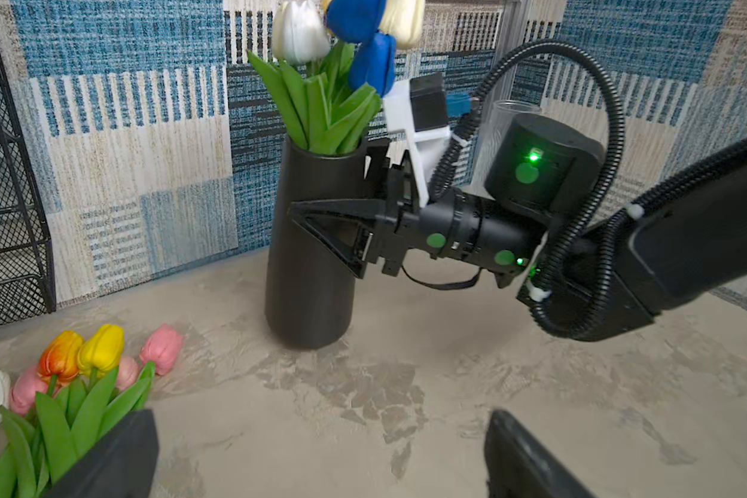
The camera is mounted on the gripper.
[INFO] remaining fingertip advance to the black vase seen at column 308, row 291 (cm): 26.0
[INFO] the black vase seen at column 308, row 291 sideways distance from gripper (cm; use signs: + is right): -0.5
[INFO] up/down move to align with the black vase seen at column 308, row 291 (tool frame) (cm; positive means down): 16.6
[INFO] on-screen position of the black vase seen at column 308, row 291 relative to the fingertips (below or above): above
